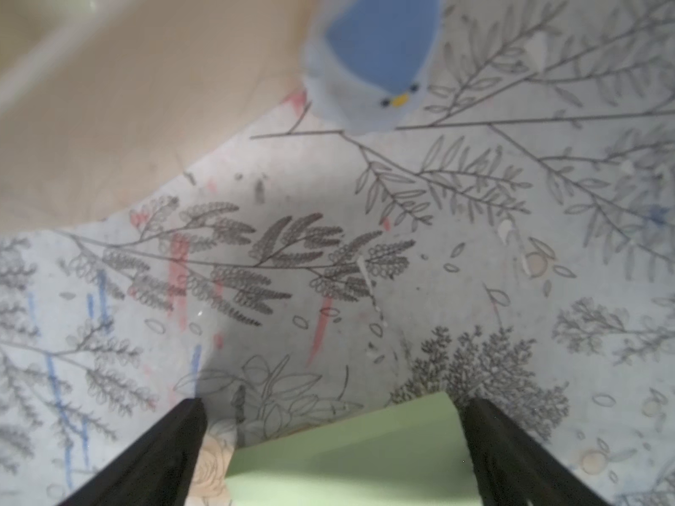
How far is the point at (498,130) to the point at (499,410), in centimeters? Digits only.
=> 7.8
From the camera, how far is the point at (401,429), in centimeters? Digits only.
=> 8.8
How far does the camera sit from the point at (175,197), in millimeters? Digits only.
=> 87
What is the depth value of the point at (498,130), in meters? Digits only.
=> 0.084
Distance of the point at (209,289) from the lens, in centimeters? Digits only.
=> 9.1
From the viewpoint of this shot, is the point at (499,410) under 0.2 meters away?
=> Yes
